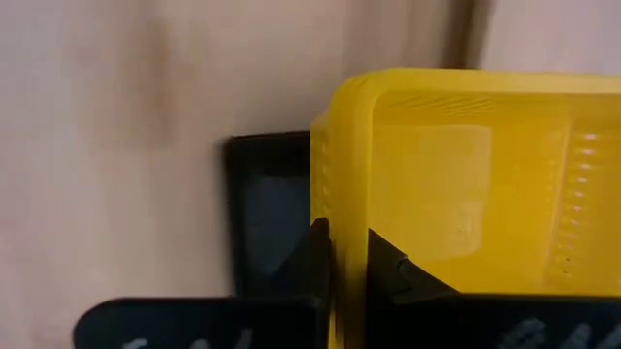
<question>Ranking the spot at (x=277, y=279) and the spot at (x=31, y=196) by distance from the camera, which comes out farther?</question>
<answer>The spot at (x=31, y=196)</answer>
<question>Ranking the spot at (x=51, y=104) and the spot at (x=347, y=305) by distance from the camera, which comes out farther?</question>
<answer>The spot at (x=51, y=104)</answer>
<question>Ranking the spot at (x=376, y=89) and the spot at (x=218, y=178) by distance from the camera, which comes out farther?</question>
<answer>The spot at (x=218, y=178)</answer>
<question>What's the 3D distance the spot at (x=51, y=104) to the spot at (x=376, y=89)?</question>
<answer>0.179 meters</answer>
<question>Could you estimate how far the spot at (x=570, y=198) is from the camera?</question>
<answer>0.179 meters</answer>
